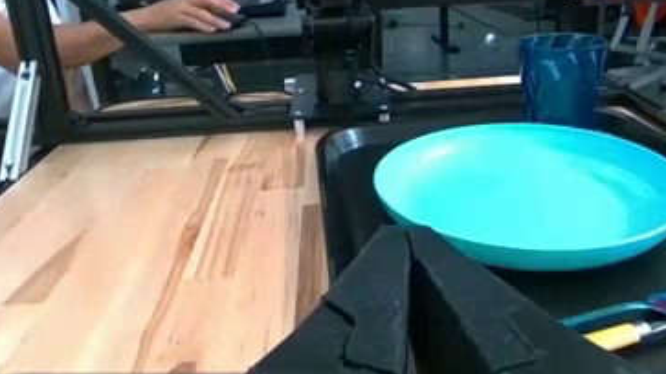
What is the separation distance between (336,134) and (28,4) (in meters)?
0.385

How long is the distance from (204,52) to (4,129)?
412 millimetres

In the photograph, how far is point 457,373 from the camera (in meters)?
0.073

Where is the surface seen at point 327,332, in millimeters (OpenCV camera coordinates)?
(-1, 16, 67)

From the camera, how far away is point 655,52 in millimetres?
3324

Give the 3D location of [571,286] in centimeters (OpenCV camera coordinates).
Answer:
(16.1, 6.7, 40.1)

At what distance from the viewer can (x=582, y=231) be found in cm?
45.2

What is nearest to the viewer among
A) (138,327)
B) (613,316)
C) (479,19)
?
(613,316)

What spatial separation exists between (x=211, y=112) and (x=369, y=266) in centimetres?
69.2

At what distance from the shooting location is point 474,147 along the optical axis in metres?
0.576

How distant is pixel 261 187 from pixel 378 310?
20.73 inches

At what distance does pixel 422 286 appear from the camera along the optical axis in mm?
85

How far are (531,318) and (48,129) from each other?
77.3 centimetres

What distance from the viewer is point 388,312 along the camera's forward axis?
7.1cm

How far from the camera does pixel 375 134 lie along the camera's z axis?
0.670 m

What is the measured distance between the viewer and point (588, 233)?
0.448m

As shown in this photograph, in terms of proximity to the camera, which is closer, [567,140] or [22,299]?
[22,299]

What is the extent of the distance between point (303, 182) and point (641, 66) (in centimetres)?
337.7

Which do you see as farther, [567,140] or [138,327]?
[567,140]

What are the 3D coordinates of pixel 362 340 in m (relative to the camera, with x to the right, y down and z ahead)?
(0.003, 0.016, 0.065)

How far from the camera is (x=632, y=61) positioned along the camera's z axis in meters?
3.369

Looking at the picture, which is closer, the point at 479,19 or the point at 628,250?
the point at 628,250

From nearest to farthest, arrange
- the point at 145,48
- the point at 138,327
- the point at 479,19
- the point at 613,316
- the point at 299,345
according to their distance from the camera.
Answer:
the point at 299,345 < the point at 613,316 < the point at 138,327 < the point at 145,48 < the point at 479,19
